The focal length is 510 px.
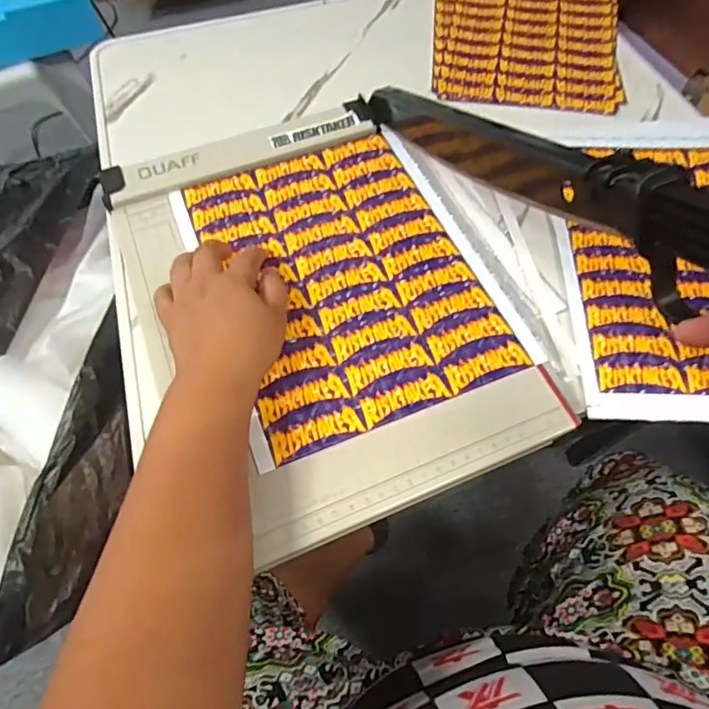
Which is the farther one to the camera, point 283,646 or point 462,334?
point 283,646

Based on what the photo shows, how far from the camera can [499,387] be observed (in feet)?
1.115

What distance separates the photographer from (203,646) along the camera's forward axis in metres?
0.228

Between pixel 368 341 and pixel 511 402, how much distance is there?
10.6 centimetres

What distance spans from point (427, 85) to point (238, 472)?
45.9 centimetres

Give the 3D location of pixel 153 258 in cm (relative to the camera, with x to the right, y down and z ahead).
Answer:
(-15.9, -7.6, 40.1)

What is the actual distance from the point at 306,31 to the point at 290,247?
352 millimetres

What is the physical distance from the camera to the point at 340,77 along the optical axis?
556 mm

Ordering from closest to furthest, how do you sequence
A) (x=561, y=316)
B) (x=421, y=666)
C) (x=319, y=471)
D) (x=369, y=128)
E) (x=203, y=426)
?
1. (x=203, y=426)
2. (x=319, y=471)
3. (x=421, y=666)
4. (x=561, y=316)
5. (x=369, y=128)

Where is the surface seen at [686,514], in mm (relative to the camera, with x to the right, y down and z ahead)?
(284, 136, 435)

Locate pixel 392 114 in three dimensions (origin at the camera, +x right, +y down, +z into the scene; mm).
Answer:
(35, -220, 468)

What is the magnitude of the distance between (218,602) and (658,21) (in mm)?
1451

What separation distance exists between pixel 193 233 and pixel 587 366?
0.325m

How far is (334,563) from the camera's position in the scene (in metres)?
0.653

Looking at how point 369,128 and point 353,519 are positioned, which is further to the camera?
point 369,128

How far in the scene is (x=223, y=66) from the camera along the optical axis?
22.42 inches

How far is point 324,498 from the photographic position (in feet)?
1.028

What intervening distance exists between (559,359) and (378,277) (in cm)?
15.2

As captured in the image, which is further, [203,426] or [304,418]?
[304,418]

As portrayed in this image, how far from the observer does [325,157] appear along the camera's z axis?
0.451 metres

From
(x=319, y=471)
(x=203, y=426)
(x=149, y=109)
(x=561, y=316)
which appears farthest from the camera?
(x=149, y=109)

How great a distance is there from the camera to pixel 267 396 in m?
0.345

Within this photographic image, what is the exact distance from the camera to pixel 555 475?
33.88 inches
